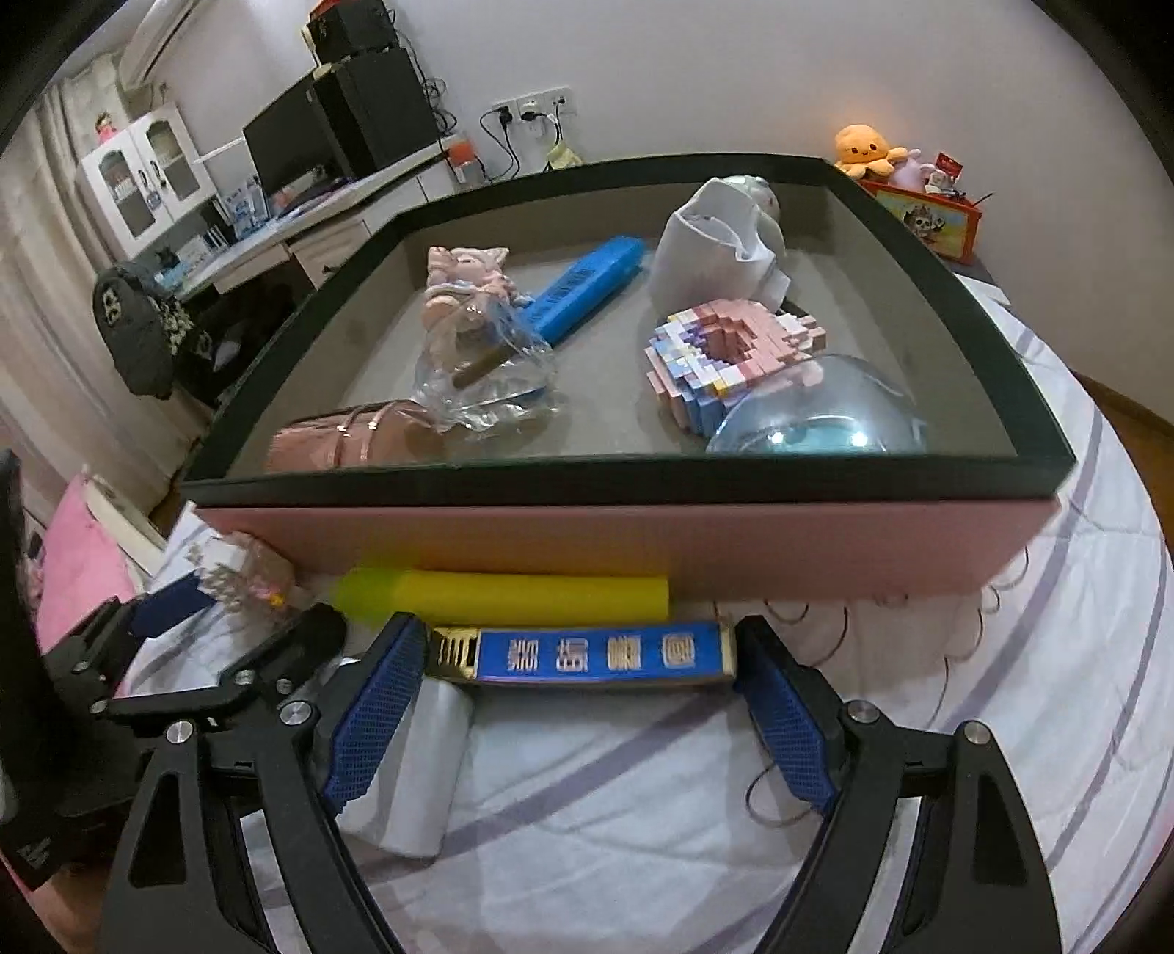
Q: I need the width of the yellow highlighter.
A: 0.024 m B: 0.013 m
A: B: 0.013 m
